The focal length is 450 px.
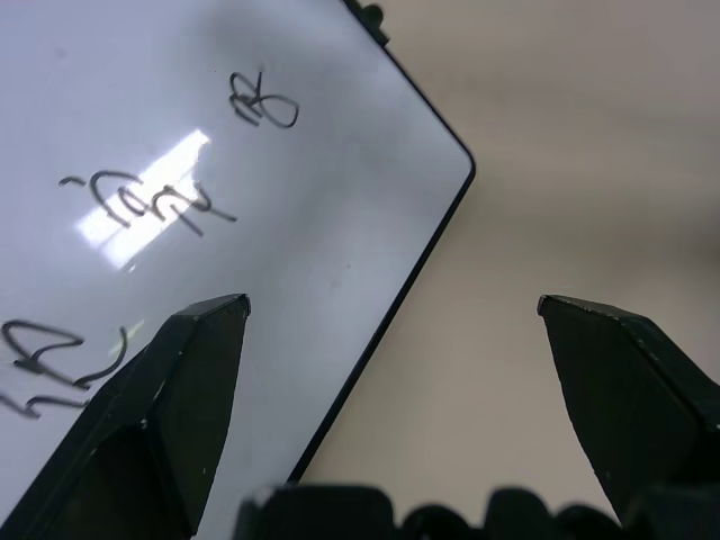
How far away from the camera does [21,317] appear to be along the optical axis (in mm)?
136

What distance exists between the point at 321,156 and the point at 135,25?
93 mm

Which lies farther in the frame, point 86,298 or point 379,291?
point 379,291

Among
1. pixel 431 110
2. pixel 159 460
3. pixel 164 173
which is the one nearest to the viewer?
pixel 159 460

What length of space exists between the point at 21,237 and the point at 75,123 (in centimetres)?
4.6

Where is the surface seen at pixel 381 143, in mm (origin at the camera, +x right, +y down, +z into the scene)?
(12, -69, 237)

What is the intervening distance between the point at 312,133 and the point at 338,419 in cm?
13.3

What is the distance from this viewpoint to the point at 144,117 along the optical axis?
0.562ft

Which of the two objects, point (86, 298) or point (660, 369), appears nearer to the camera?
point (660, 369)

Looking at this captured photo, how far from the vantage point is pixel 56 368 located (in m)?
0.139

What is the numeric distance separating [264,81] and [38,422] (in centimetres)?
16.2

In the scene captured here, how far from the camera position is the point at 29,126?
149 mm

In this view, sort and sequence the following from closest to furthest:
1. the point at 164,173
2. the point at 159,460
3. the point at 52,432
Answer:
the point at 159,460, the point at 52,432, the point at 164,173

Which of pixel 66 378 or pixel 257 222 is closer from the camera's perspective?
pixel 66 378

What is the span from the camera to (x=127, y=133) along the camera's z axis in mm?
166

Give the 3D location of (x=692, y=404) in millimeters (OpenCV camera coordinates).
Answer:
(47, 19, 61)

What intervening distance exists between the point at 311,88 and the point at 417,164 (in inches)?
2.79

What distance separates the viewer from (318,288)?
197 mm

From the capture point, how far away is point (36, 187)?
14.6 cm

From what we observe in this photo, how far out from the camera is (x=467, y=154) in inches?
10.74

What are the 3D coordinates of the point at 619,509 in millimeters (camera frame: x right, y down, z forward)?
(44, 41, 75)

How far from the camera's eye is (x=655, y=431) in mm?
67

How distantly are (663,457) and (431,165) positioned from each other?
0.208 metres
